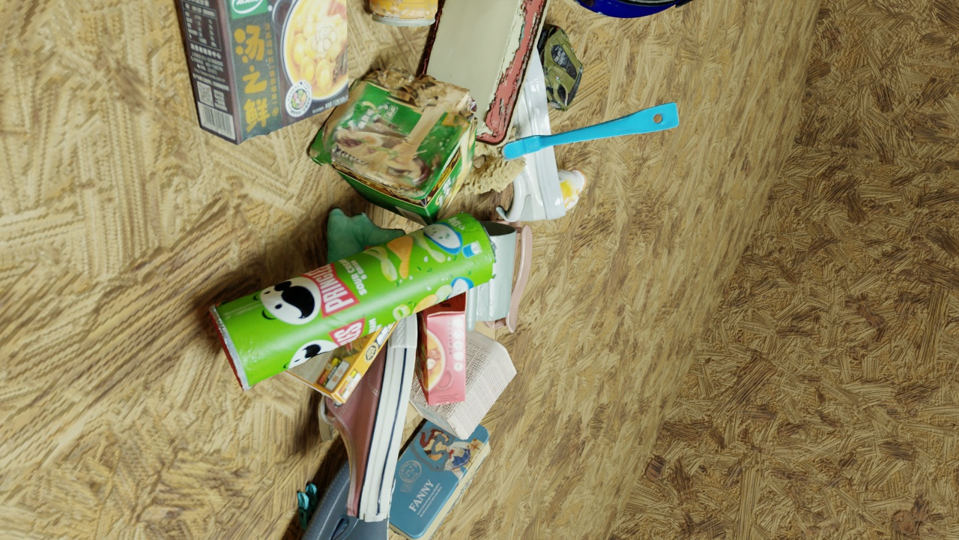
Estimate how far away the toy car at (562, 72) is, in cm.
88.9
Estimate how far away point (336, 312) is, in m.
0.54
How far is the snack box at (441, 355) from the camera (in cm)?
75.0
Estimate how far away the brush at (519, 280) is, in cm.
88.0
